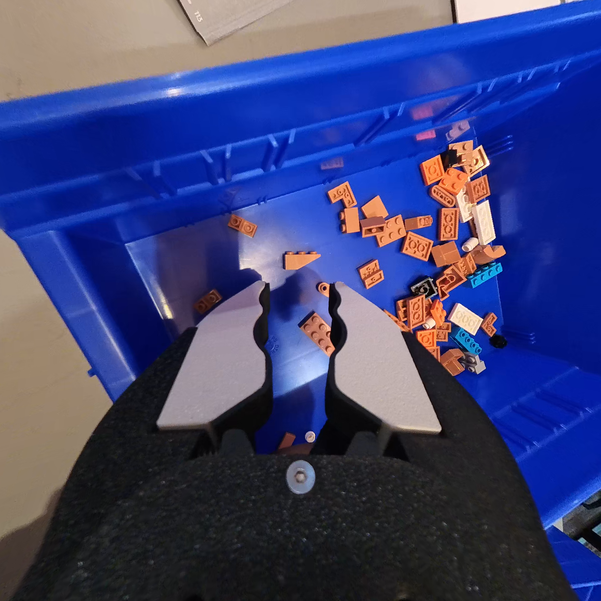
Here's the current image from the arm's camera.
<question>Depth-wise, which is further back, the blue bin at (227, 136) or the long brown plate at (317, 330)? Reply in plain English.</question>
<answer>Given the blue bin at (227, 136) and the long brown plate at (317, 330), the farther one from the lens is the long brown plate.</answer>
<question>How much distance separates the camera from the paper sheet at (227, 19)? Reply in plain English.</question>
<answer>The estimated depth of the paper sheet at (227, 19) from the camera is 142 millimeters.</answer>
<question>Is the point at (245, 44) nearer the camera than the point at (128, 426) is? Reply YES or NO.</question>
<answer>NO</answer>
<question>Work out how far the point at (213, 238) is from the camera's viewpoint. Reply in plain English.</question>
<answer>The point at (213, 238) sits 156 millimeters from the camera.</answer>
